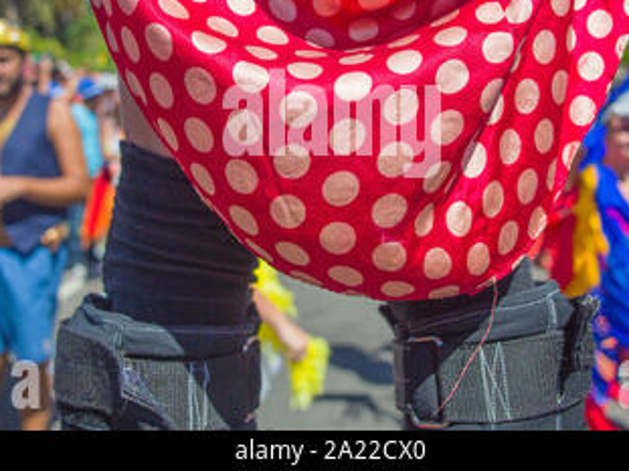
[request] Tell me the distance from the camera to the blue tank top. Give it in m. A rough figure will do.
[reply] around 3.3 m
[request] Need depth of the woman in colorful costume at column 619, row 265 from the camera. Give it in m. A rough figure will do.
[reply] around 3.2 m
